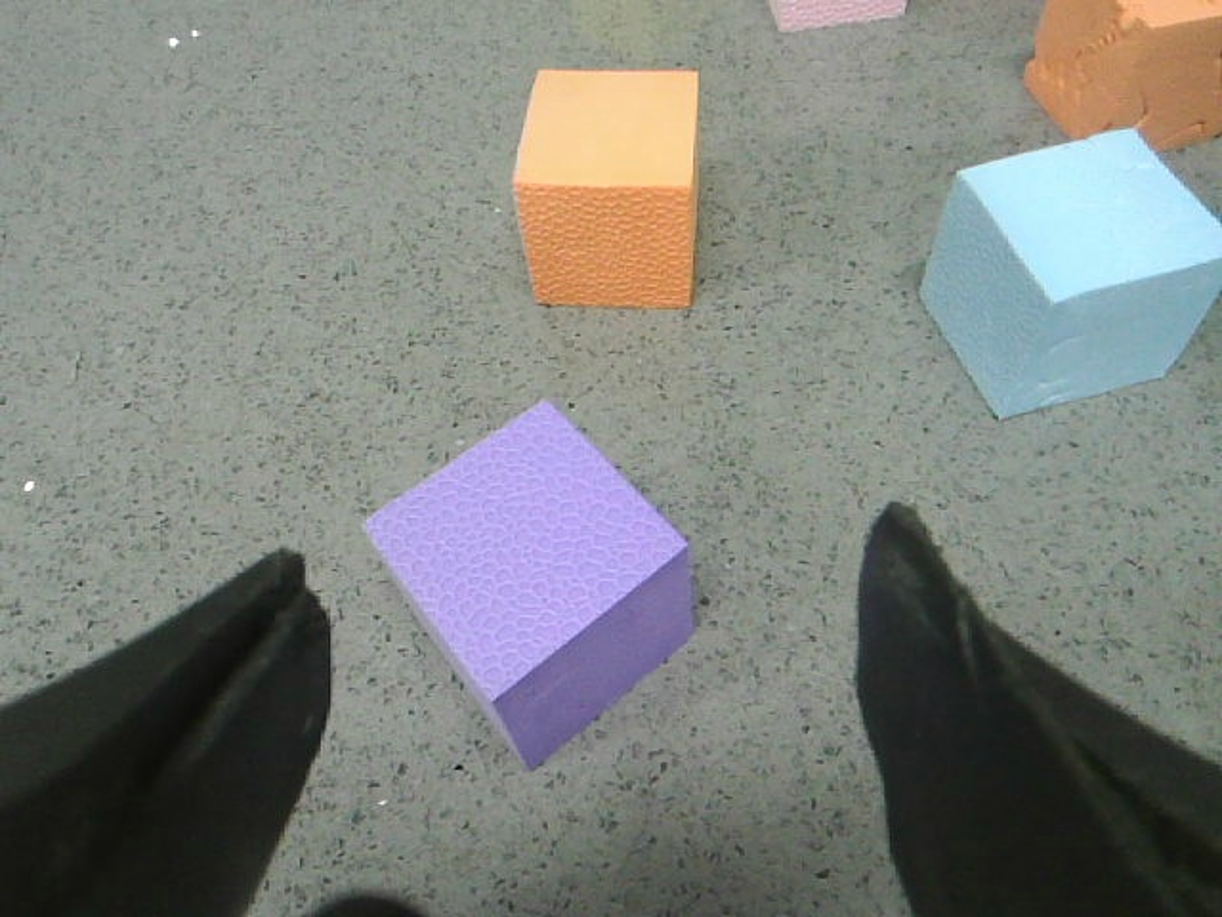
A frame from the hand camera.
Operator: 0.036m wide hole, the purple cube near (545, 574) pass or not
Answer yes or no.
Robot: No
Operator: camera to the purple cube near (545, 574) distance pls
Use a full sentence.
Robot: Looking through the camera, the purple cube near (545, 574) is about 0.226m away.
